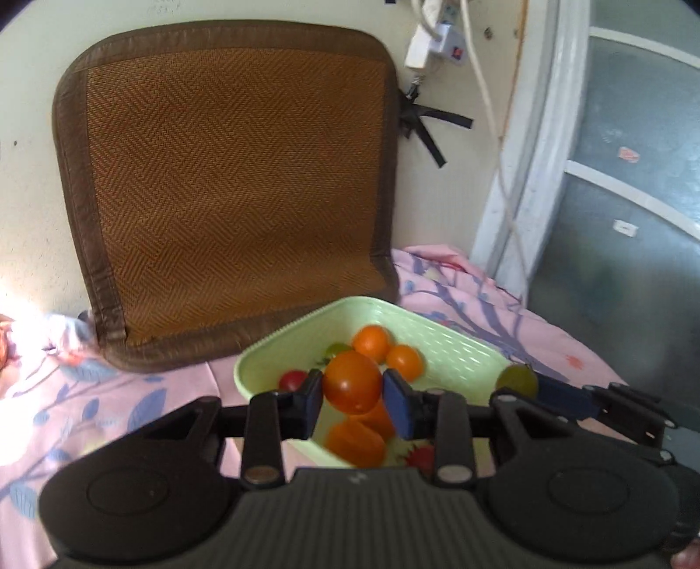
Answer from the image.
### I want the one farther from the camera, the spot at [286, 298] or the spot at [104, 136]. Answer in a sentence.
Depth comparison of the spot at [286, 298] and the spot at [104, 136]: the farther is the spot at [286, 298].

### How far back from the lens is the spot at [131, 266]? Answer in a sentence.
The range from the camera to the spot at [131, 266] is 277 mm.

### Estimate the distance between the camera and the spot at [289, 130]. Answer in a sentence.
From the look of it, the spot at [289, 130] is 299 mm from the camera.

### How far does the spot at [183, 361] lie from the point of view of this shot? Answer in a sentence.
The spot at [183, 361] has a depth from the camera of 267 mm.

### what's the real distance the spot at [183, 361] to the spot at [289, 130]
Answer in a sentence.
Measured in 3D, the distance from the spot at [183, 361] to the spot at [289, 130] is 251 mm.

